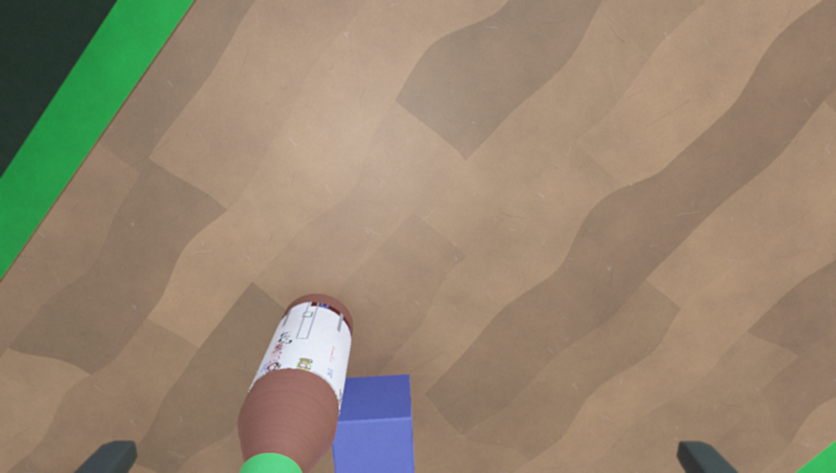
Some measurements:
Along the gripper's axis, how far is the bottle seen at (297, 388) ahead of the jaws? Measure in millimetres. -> ~166 mm
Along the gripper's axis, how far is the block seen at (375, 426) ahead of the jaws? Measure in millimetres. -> ~231 mm
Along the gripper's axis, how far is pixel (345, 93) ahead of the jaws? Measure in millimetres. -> ~284 mm
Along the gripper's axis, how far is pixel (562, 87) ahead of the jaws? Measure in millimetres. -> ~287 mm
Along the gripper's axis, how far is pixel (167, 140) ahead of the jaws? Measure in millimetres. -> ~281 mm
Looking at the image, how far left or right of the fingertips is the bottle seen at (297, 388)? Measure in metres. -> left 0.059 m
